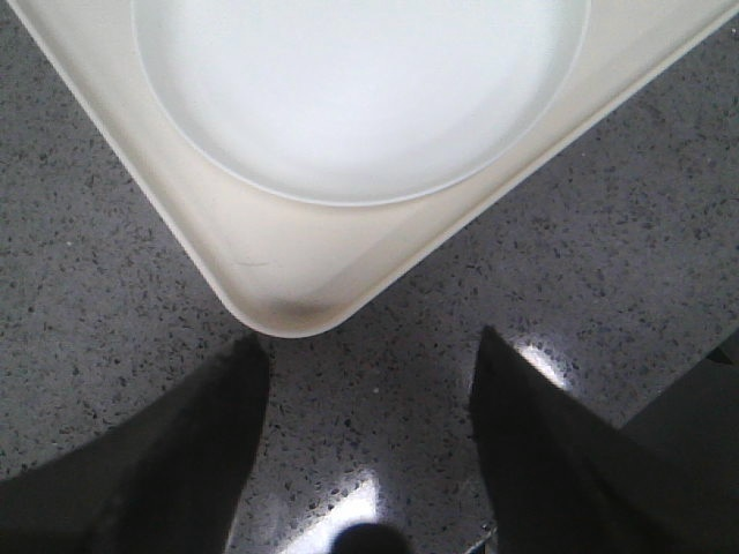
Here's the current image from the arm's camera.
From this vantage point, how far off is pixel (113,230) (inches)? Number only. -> 9.5
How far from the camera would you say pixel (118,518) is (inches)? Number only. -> 2.6
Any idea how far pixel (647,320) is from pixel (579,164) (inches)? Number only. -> 2.6
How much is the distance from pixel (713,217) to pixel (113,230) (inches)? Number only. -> 9.5
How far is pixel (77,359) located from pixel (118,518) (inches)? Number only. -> 7.4
